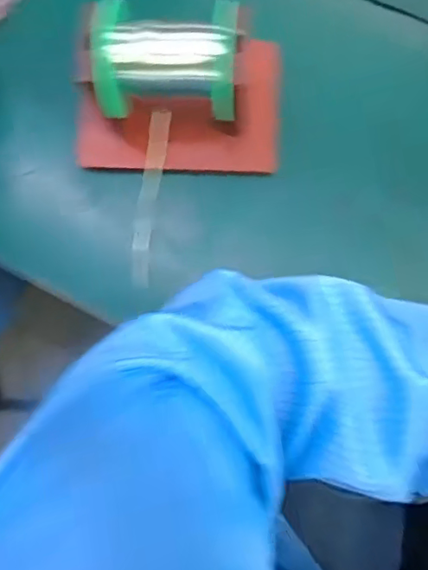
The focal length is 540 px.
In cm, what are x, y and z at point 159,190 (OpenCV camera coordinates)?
(-3.7, -6.6, 36.4)

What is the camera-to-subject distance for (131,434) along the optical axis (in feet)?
0.75

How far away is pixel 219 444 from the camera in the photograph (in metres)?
0.24

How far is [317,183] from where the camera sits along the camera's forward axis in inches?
19.21

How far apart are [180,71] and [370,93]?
21.4 centimetres

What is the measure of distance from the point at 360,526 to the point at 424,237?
0.898 ft

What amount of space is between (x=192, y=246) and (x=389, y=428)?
0.18 m

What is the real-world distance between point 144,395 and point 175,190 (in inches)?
6.81

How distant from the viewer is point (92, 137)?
0.37 m

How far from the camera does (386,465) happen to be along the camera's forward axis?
0.953 feet

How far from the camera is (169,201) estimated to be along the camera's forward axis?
0.37m

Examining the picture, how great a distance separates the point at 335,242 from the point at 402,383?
0.744 ft

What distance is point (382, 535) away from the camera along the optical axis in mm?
536

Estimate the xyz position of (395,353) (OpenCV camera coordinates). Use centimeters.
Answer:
(9.5, 3.4, 28.8)

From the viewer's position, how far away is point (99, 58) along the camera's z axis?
30.0 centimetres

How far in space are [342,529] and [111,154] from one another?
0.39 metres

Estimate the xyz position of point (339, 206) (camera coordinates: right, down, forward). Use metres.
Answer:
(0.113, -0.073, 0.483)

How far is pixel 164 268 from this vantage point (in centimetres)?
37.4
